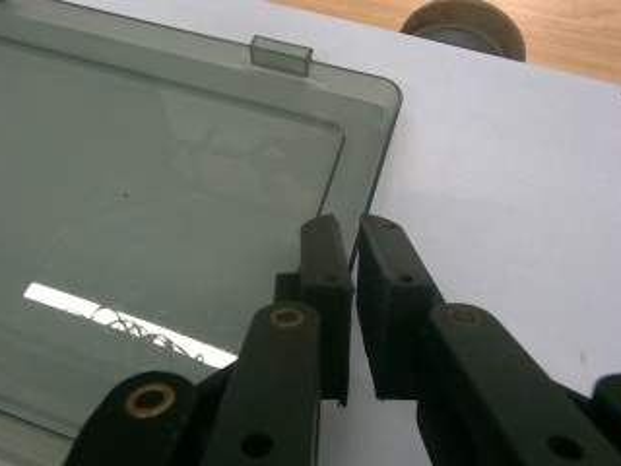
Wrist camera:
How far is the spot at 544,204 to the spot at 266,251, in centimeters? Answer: Approx. 8.7 cm
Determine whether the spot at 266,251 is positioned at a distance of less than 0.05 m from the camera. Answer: No
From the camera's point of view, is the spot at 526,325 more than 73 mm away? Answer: Yes
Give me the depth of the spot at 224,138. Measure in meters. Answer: Approx. 0.139 m
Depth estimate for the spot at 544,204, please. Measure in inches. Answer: Approx. 5.2 in
